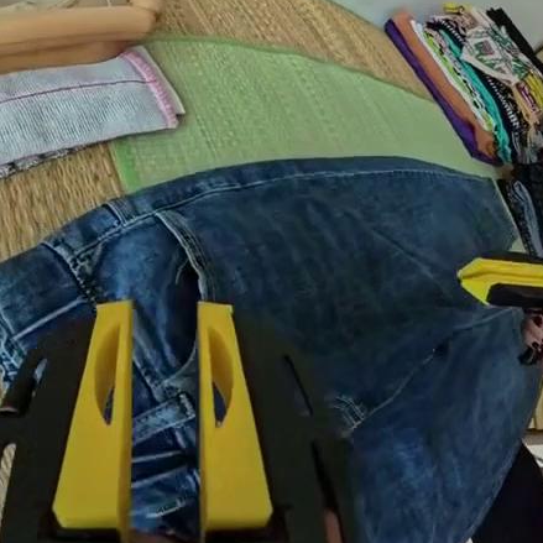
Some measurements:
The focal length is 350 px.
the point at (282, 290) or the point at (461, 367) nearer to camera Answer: the point at (282, 290)
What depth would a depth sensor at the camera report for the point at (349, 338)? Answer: about 39.3 cm
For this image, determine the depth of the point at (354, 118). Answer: about 63.1 cm
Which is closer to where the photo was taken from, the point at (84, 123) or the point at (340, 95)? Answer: the point at (84, 123)
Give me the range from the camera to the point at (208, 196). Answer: about 34.6 cm
